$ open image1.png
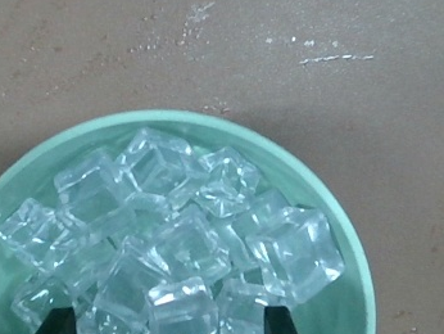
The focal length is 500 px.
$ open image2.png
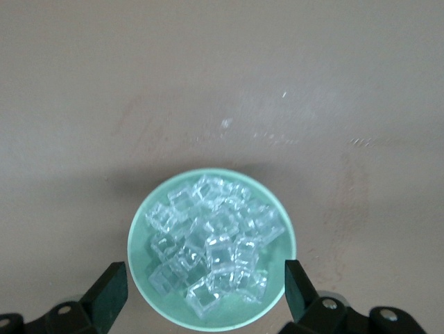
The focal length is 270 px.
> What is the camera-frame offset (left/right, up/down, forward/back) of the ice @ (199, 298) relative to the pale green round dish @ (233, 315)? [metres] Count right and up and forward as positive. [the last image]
(-0.029, 0.012, 0.003)
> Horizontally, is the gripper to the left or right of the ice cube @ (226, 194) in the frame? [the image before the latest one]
left
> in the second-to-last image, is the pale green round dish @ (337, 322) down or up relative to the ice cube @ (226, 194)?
down
